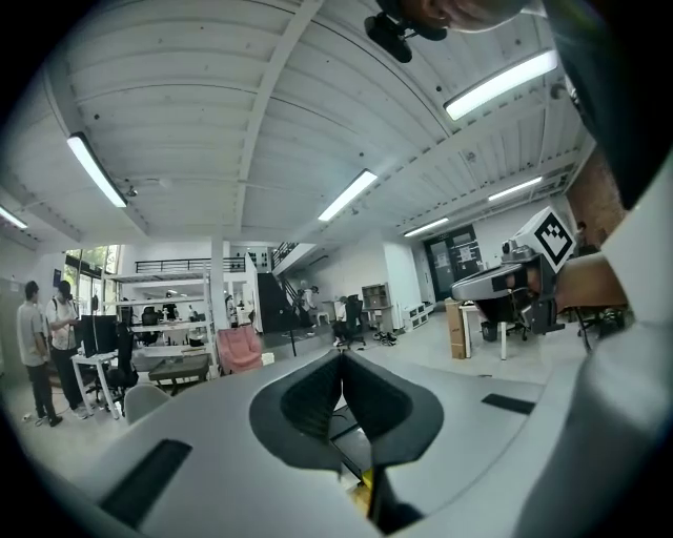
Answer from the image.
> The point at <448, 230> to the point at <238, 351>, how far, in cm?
About 636 centimetres
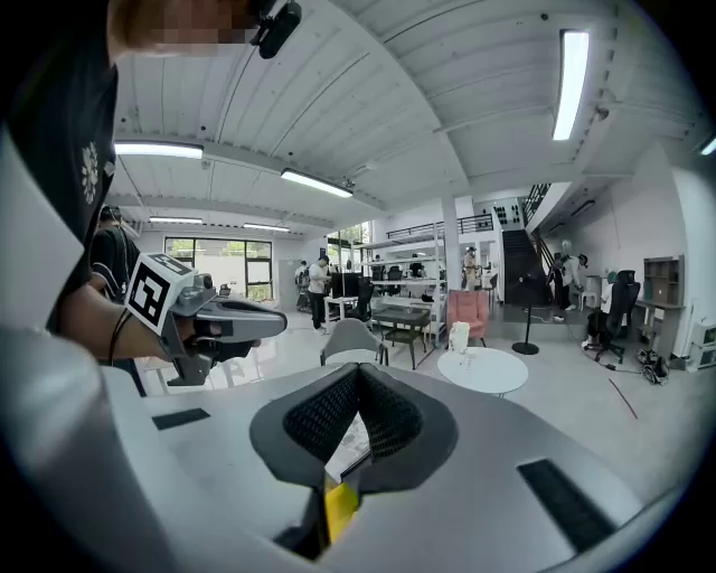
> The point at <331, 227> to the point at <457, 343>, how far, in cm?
About 486 centimetres
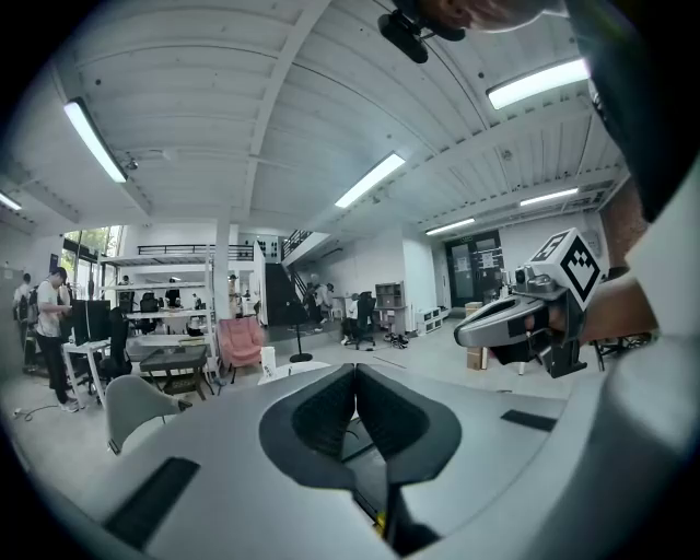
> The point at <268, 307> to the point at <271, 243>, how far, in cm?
About 263 centimetres
